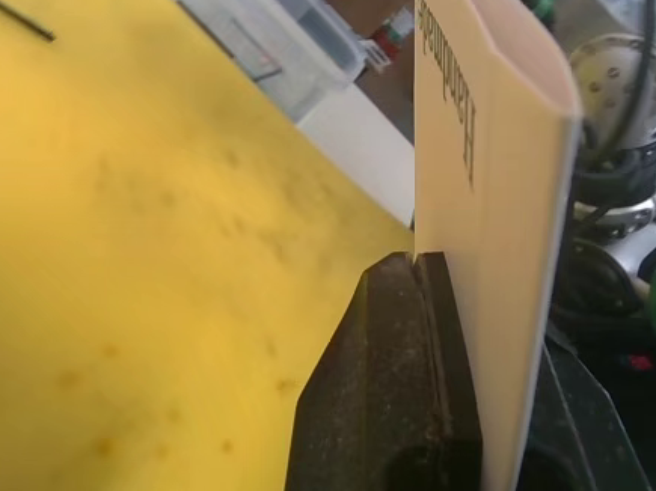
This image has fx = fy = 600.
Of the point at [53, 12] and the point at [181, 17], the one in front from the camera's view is the point at [53, 12].
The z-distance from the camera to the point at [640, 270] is 36.3 centimetres.
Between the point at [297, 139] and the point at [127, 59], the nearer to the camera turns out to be the point at [127, 59].
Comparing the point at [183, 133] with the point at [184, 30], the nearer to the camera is the point at [183, 133].
